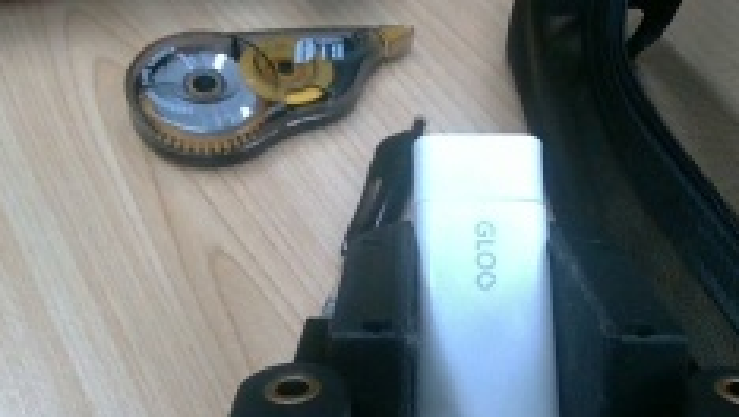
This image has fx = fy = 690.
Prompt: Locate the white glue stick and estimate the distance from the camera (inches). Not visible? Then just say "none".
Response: <478, 285>, 3.8 inches

